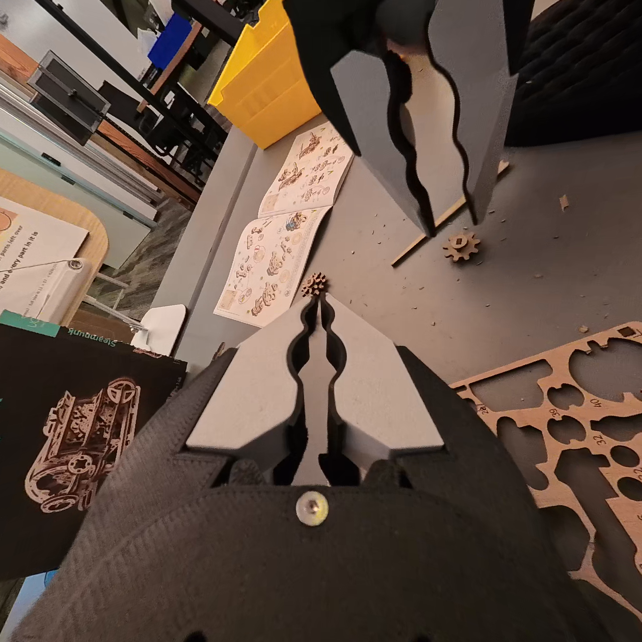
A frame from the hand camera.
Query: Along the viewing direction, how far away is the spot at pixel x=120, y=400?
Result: 0.282 meters
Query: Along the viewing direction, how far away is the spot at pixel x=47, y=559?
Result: 0.231 meters
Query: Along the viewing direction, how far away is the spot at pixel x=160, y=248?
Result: 3.132 meters
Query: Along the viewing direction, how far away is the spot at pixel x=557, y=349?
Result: 0.135 meters
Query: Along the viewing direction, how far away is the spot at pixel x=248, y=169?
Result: 0.494 meters
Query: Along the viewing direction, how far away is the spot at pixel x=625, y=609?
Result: 0.093 meters
